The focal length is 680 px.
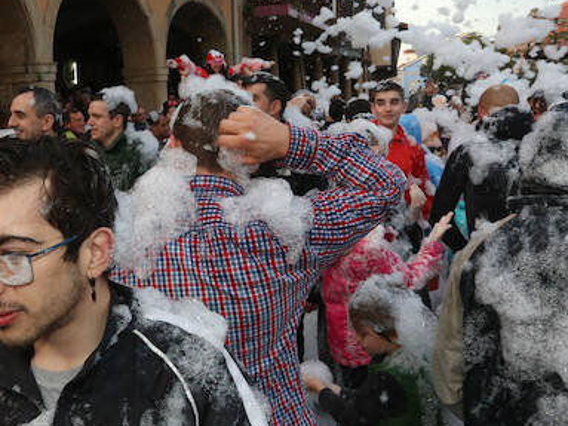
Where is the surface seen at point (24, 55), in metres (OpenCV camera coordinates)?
(-3.47, -2.11, 8.67)

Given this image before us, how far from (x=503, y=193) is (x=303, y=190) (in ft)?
5.69

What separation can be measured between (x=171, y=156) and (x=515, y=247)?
3.42 ft

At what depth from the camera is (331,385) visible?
2412 mm

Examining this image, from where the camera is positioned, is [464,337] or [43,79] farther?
[43,79]

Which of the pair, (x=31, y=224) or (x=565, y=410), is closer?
(x=31, y=224)

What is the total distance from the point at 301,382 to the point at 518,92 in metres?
3.24

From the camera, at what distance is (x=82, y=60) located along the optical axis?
17794mm

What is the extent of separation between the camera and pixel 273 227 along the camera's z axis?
1.98 m

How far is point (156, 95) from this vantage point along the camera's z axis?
1182 cm

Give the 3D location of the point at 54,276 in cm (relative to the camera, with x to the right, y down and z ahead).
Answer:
(-46, 13, 132)

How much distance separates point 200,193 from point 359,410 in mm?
933

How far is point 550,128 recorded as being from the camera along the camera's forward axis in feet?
6.85

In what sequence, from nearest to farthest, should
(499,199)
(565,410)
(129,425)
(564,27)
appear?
(129,425)
(565,410)
(499,199)
(564,27)

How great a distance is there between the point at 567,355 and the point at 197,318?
3.23ft

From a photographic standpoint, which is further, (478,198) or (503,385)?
(478,198)

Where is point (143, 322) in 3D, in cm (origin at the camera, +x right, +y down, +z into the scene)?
(-30, 23, 142)

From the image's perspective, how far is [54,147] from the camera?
4.61ft

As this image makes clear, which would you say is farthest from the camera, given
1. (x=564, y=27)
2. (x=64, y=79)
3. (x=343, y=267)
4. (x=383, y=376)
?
(x=64, y=79)

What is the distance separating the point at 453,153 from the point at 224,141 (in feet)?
9.49

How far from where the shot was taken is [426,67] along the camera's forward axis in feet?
70.4

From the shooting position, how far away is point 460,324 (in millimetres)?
2248

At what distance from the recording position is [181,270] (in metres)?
1.90
